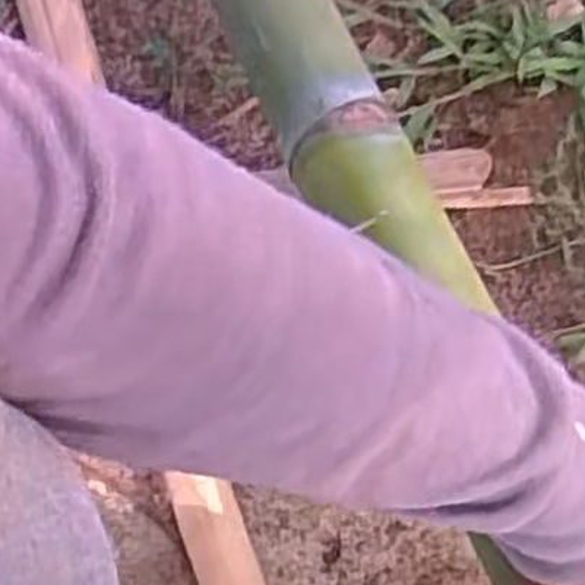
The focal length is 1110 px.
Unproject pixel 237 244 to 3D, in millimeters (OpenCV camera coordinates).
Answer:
(-14, -12, 291)

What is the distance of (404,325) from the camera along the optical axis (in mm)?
320

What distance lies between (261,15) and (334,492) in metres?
0.323

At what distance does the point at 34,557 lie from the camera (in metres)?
0.234

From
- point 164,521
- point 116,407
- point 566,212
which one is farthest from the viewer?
point 566,212

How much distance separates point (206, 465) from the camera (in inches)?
12.96

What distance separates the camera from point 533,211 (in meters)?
0.680

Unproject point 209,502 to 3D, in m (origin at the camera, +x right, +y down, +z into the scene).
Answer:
(-0.043, 0.109, 0.578)

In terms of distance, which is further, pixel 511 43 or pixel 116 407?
pixel 511 43

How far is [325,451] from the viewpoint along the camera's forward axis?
327 millimetres

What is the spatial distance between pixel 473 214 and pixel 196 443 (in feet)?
1.297

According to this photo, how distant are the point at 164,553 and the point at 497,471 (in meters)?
0.297

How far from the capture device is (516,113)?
0.698 metres

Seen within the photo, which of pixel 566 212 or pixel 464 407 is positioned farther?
pixel 566 212

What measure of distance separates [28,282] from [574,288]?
45.0 centimetres

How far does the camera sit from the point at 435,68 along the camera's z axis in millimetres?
701

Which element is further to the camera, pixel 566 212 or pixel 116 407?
pixel 566 212

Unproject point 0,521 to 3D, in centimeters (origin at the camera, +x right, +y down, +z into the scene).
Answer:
(-6.0, 4.7, 23.0)

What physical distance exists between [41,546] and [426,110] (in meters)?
0.509

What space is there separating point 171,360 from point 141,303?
20 mm

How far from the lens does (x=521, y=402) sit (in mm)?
352

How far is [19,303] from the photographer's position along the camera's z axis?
0.899 ft

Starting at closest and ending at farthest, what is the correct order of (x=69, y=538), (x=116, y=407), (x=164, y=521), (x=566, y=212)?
(x=69, y=538) < (x=116, y=407) < (x=164, y=521) < (x=566, y=212)
